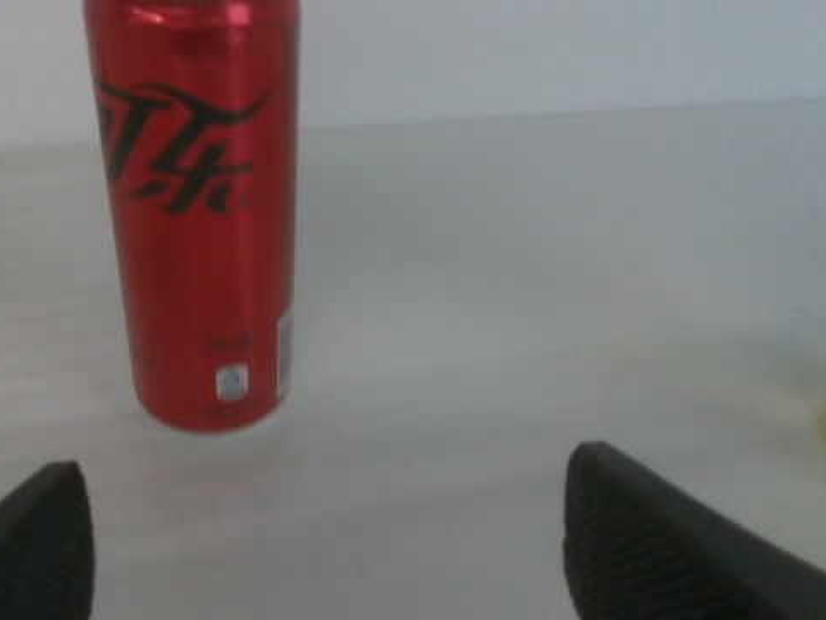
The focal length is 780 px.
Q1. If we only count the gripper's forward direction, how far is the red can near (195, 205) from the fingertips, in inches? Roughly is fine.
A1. Measured along the approach axis, the fingertips are short of the red can near (195, 205) by 4 in.

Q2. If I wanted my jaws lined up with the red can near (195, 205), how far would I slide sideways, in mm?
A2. The left/right displacement of the red can near (195, 205) relative to the tool tip is 34 mm to the left.

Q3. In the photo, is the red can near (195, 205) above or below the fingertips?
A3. The red can near (195, 205) appears above the fingertips in the photo.

